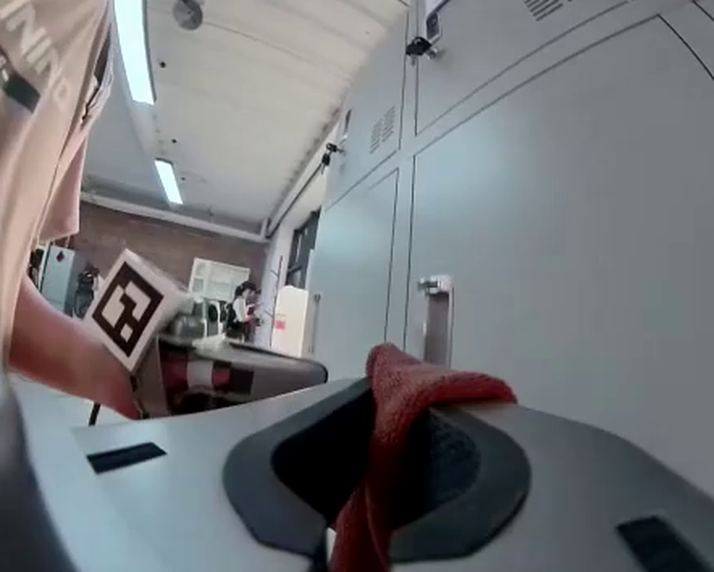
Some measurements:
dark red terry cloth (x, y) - x=417, y=388
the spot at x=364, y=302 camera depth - 30.8 cm
